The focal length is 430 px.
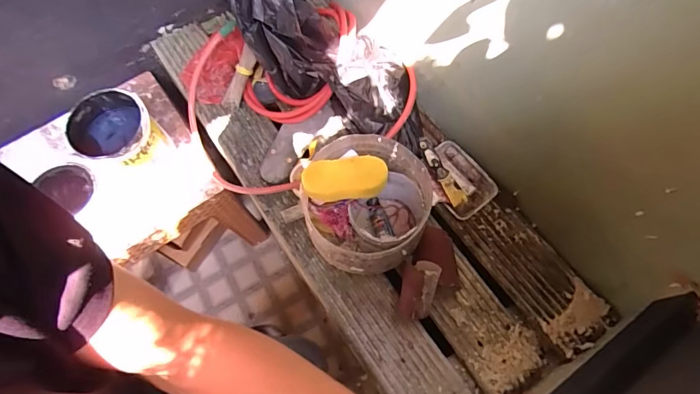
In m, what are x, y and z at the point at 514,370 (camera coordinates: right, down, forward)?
(0.335, 0.353, 0.878)

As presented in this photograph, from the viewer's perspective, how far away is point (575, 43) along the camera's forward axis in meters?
0.618

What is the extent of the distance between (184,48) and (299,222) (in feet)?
2.081

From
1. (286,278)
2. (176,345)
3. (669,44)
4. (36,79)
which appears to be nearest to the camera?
(176,345)

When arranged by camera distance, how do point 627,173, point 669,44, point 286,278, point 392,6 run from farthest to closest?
point 286,278, point 392,6, point 627,173, point 669,44

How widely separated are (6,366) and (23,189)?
0.091 m

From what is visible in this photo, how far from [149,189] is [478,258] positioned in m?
0.823

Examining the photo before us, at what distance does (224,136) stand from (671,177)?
0.914 metres

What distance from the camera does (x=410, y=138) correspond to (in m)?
0.995

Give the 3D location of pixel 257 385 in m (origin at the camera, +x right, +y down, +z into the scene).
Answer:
(-0.070, 0.143, 0.327)

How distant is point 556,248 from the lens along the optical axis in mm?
946

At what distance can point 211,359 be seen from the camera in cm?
33.8

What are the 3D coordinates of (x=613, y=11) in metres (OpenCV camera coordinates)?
(0.334, -0.234, 0.541)

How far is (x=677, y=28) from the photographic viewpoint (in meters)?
0.491

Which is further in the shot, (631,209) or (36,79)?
(36,79)

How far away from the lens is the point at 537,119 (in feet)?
2.589

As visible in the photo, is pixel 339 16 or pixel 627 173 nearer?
pixel 627 173

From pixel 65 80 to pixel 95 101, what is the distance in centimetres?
22.3

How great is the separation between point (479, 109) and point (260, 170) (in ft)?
1.723

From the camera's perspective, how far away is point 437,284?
883mm

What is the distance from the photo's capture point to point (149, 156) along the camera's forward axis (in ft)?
3.568

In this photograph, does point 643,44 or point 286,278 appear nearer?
point 643,44

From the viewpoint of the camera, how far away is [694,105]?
1.716ft
